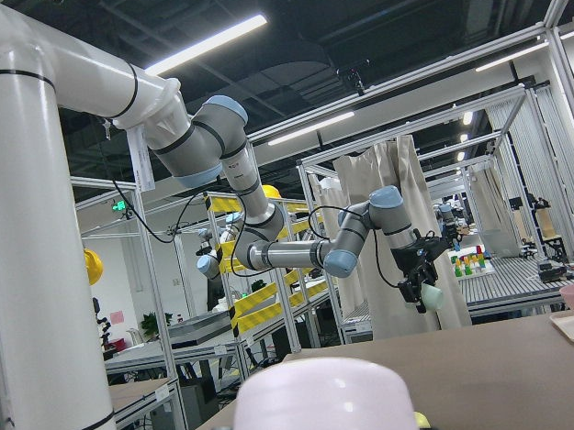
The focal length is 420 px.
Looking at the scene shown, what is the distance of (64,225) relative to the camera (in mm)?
613

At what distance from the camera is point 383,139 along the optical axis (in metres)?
2.149

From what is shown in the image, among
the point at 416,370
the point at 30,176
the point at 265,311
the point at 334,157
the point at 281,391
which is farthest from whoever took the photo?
the point at 265,311

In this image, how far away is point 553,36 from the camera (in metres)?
1.372

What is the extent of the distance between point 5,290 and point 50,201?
131 millimetres

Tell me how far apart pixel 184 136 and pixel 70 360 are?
1.810ft

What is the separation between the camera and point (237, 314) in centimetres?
257.0

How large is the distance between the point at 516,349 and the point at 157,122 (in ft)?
3.526

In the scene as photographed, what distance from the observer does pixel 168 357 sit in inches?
76.75

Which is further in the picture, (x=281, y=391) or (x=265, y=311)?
(x=265, y=311)

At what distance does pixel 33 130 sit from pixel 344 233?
0.706 m

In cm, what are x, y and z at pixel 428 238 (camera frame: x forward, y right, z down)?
(102.3, 34.1, 5.7)

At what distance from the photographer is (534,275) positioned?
89.62 inches

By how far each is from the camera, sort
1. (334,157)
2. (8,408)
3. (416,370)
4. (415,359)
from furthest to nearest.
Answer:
(334,157), (415,359), (416,370), (8,408)

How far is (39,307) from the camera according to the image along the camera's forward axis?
0.559 m

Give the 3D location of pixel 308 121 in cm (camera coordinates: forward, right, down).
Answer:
(169.8, 8.5, -37.6)

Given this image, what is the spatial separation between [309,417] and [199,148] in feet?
3.066

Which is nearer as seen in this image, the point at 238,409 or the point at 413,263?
the point at 238,409

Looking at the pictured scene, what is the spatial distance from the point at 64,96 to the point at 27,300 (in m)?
0.350

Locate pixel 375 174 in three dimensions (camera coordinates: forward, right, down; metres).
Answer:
(2.168, 0.451, -0.207)

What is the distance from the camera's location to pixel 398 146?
211.0 centimetres

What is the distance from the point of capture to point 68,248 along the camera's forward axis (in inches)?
24.03
